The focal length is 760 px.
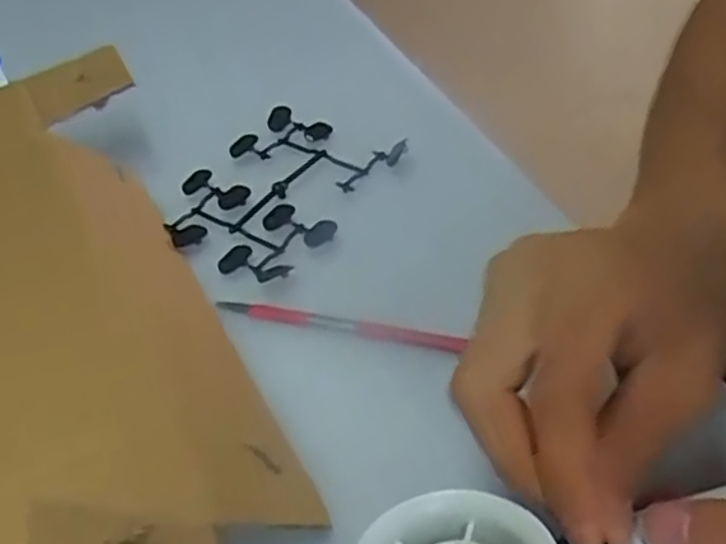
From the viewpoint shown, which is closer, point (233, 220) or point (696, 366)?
point (696, 366)

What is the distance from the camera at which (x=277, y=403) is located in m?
0.316

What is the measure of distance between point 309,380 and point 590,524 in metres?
0.149

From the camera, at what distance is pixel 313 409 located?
0.315 meters

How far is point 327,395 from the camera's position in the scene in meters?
0.320

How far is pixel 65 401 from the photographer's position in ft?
1.384

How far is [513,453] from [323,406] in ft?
0.387

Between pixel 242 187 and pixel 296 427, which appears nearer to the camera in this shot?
pixel 296 427

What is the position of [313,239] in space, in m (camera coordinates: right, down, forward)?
(-0.025, -0.016, 0.383)

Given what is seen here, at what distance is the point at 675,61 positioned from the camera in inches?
15.19

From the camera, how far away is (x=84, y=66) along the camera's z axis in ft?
1.434

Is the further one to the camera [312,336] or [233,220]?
[233,220]

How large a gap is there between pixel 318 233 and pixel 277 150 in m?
0.083

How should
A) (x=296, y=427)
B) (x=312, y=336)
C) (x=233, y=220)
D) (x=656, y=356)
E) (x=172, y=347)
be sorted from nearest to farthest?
(x=656, y=356), (x=296, y=427), (x=312, y=336), (x=233, y=220), (x=172, y=347)

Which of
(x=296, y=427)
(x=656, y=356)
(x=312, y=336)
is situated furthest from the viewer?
(x=312, y=336)

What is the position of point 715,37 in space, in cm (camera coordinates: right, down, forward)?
(17.2, -11.4, 36.4)

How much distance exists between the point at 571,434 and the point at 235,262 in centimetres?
22.2

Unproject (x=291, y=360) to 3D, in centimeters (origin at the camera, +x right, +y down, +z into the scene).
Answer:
(-3.1, 3.8, 33.0)

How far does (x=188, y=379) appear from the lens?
18.05 inches

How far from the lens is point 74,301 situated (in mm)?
403

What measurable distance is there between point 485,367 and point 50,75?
1.076 ft

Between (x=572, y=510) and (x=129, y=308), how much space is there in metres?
0.289

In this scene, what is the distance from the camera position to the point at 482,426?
217mm
